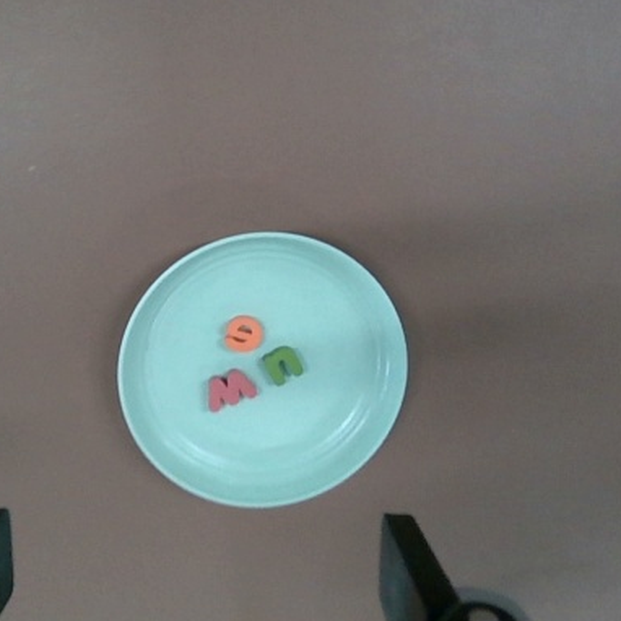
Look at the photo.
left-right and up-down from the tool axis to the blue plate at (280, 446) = Right: 0.04 meters, then down: 0.08 meters
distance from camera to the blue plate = 0.46 meters
